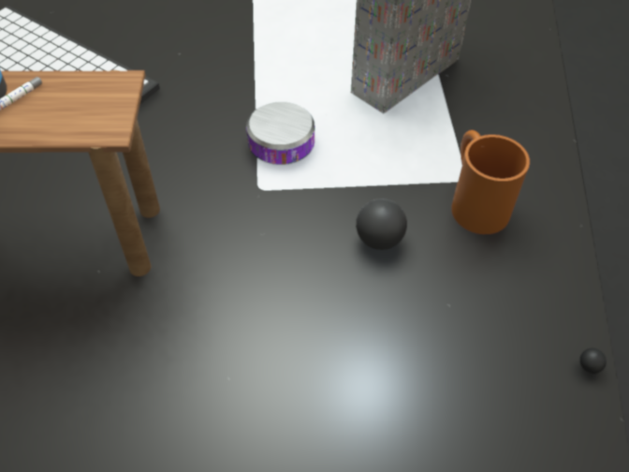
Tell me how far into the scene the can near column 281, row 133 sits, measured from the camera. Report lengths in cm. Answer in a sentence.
The camera sees the can near column 281, row 133 at a depth of 84.4 centimeters.

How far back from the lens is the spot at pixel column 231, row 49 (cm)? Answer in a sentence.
The spot at pixel column 231, row 49 lies at roughly 100.1 centimeters from the camera.

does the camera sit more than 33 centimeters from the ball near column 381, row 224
yes

